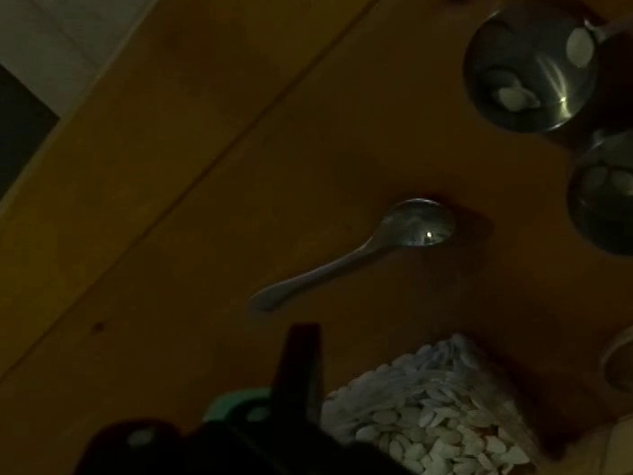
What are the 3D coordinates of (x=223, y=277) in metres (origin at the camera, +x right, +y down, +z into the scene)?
(-0.064, 0.028, 0.466)

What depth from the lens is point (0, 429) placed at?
663 millimetres

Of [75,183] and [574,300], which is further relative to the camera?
[75,183]

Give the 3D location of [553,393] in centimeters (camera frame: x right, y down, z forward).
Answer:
(16.2, 10.7, 43.5)

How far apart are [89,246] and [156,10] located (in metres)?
0.190

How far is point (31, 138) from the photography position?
1.614m

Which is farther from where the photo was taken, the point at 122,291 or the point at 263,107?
the point at 122,291

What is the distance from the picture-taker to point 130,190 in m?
0.448

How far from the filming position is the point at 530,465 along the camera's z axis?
17.72 inches

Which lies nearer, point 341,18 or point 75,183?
point 341,18

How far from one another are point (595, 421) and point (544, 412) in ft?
0.114

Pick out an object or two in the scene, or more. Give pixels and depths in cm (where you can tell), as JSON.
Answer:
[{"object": "clear lunchbox", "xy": [387, 372]}, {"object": "silver spoon", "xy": [417, 224], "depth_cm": 37.8}]

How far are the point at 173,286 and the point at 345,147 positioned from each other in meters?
0.180

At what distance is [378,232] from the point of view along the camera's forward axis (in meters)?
0.405

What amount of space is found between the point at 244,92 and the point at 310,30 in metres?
0.056

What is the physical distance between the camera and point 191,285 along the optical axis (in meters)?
0.480

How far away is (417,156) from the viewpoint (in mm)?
373

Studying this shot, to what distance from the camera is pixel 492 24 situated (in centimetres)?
31.4
